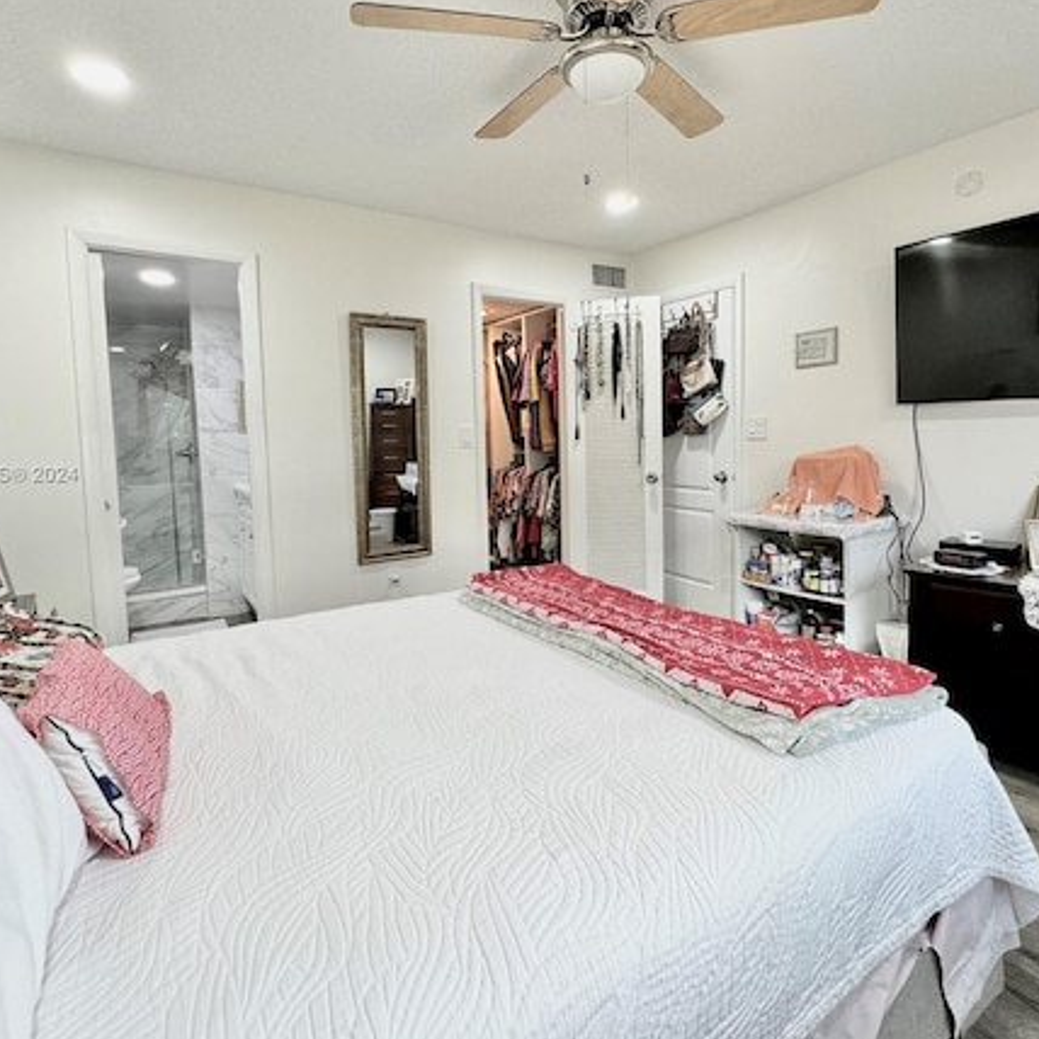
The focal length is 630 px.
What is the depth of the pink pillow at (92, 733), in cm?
100.1
